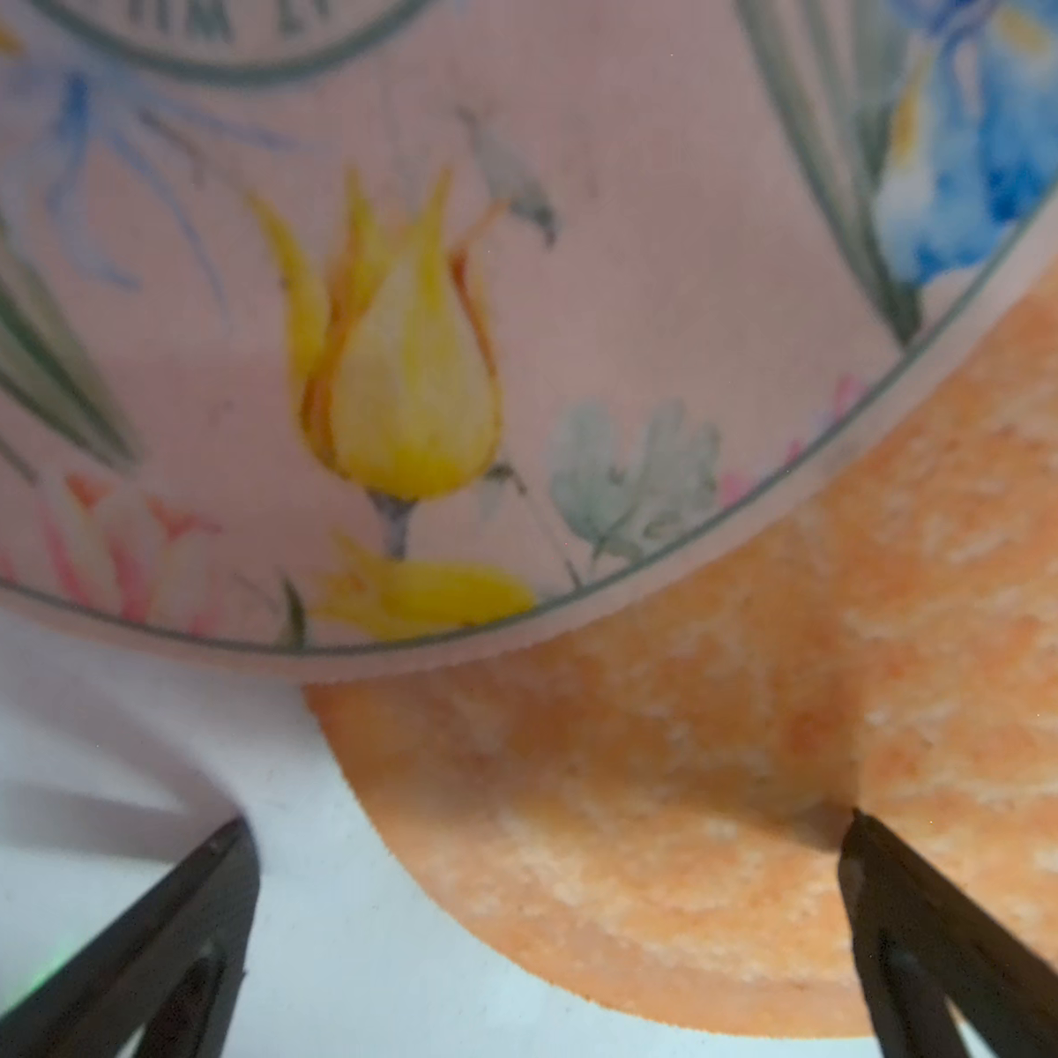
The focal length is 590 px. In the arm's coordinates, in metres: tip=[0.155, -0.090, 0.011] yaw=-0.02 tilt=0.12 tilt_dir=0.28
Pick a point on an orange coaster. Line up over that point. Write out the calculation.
Orange coaster: pixel (974, 596)
Going straight down, the gripper lands at: (538, 848)
Gap right in the image: about 0.060 m
Gap up in the image: about 0.042 m
Image right, in the arm's axes = (cos(yaw), sin(yaw)) = (cos(-0.02), sin(-0.02)) = (1.000, -0.020)
Image up, in the arm's axes = (-sin(yaw), cos(yaw)) = (0.020, 1.000)
Move = gap right * image right + gap up * image up = 0.060 * (1.000, -0.020) + 0.042 * (0.020, 1.000) = (0.061, 0.041) m
Goal = tip + move = (0.155, -0.090) + (0.061, 0.041) = (0.216, -0.049) m
Length of the move = sqrt(0.061^2 + 0.041^2) = 0.073 m
Already lined up (within 0.02 m)? 0.073 >= 0.02, so no
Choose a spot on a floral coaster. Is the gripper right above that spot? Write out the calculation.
Floral coaster: pixel (334, 320)
Going straight down, the gripper lands at: (538, 848)
Gap right in the image: about -0.022 m
Gap up in the image: about 0.079 m
Image right, in the arm's axes = (cos(yaw), sin(yaw)) = (cos(-0.02), sin(-0.02)) = (1.000, -0.020)
Image up, in the arm's axes = (-sin(yaw), cos(yaw)) = (0.020, 1.000)
Move = gap right * image right + gap up * image up = -0.022 * (1.000, -0.020) + 0.079 * (0.020, 1.000) = (-0.020, 0.079) m
Goal = tip + move = (0.155, -0.090) + (-0.020, 0.079) = (0.135, -0.011) m
Length of the move = sqrt((-0.020)^2 + 0.079^2) = 0.081 m
Lined up (within 0.02 m)? 0.081 >= 0.02, so no
